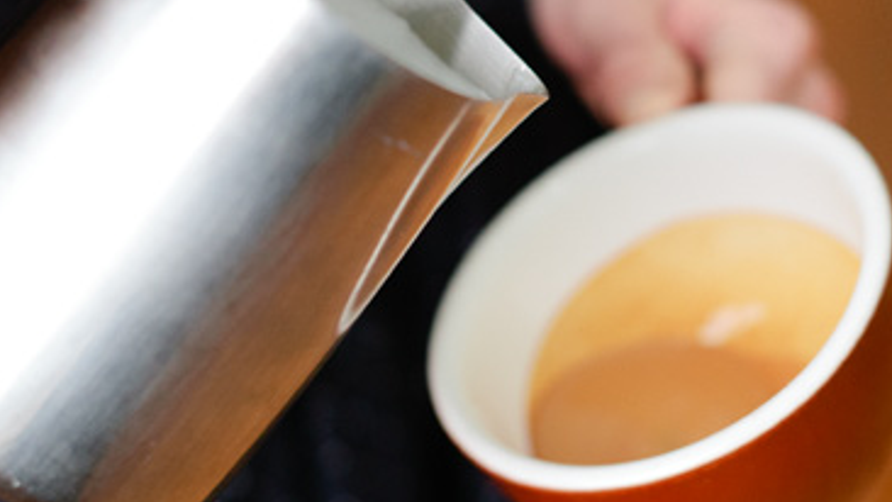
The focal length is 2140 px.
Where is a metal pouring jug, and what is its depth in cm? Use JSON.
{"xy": [171, 191], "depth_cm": 33.1}
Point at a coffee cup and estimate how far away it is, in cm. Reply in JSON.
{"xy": [761, 313], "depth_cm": 43.3}
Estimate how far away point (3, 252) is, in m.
0.34
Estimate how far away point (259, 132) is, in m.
0.33
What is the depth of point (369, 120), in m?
0.33
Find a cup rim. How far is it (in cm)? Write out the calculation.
Location: (754, 420)
Edges: (452, 439), (876, 166)
Apparent size = √((876 − 452)² + (439 − 166)²) = 504 px
Actual size ≈ 9.0 cm
Distance = focal length × actual size / apparent size = 2140 × 9.0 / 504 = 38.2 cm
